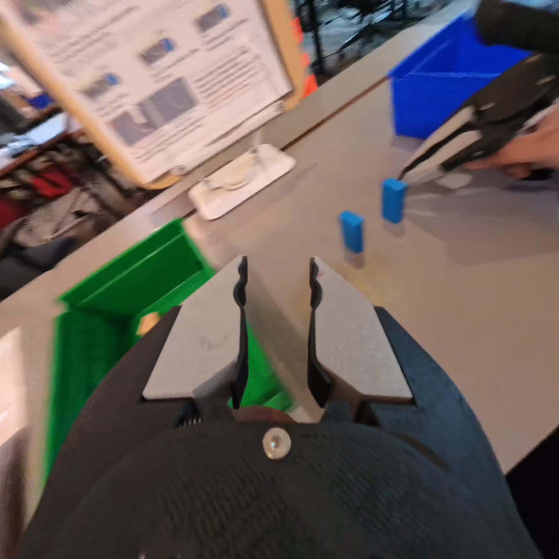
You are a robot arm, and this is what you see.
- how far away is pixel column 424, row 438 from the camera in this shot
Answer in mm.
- It's 54 millimeters away.
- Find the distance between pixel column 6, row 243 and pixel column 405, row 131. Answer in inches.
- I'd say 58.0 inches.
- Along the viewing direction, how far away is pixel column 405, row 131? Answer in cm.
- Roughly 43.6 centimeters.
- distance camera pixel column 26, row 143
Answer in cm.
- About 172.9 centimeters.
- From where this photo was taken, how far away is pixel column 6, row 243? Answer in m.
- 0.973 meters from the camera.
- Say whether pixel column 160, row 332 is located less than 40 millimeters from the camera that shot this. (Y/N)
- N
